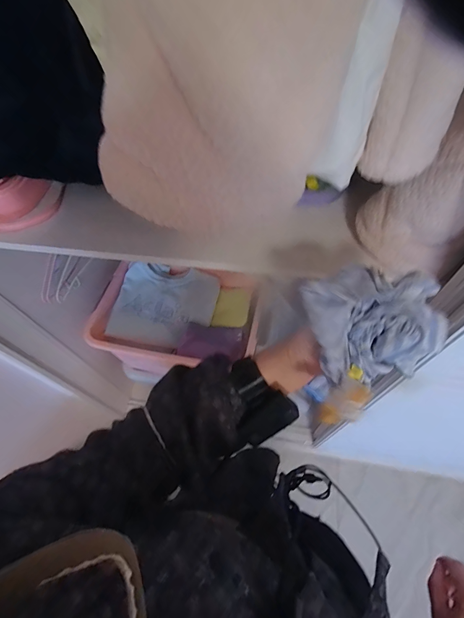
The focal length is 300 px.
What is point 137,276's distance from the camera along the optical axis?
39.25 inches

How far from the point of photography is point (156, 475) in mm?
330

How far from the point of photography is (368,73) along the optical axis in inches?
8.17

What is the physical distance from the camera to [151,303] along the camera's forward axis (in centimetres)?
94.6

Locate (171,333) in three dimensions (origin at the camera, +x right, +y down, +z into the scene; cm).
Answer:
(-18.4, 7.5, 93.2)

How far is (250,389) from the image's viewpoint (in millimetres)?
362

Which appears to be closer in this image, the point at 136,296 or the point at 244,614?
the point at 244,614

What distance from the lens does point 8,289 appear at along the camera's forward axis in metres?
0.671

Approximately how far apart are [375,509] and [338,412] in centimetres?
122.9

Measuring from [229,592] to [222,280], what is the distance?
852 mm

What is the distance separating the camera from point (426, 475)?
3.904ft

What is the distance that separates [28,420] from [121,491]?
0.710m

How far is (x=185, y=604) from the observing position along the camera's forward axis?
0.177 metres

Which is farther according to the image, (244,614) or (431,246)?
(431,246)

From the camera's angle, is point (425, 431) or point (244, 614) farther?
point (425, 431)

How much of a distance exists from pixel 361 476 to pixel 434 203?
1.221 meters

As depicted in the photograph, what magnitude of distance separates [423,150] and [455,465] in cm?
133.1

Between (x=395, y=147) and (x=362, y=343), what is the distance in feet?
0.587

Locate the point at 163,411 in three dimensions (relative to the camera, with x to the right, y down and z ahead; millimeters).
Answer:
(-78, 118, 348)

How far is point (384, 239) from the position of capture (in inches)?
16.42

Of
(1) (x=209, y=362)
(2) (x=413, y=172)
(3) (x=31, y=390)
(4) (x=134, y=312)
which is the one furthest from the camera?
(4) (x=134, y=312)

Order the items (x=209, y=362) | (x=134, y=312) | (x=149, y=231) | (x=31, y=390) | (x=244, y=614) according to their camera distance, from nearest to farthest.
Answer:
1. (x=244, y=614)
2. (x=209, y=362)
3. (x=149, y=231)
4. (x=31, y=390)
5. (x=134, y=312)

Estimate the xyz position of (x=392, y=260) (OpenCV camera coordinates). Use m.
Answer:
(0.223, -0.067, 0.423)
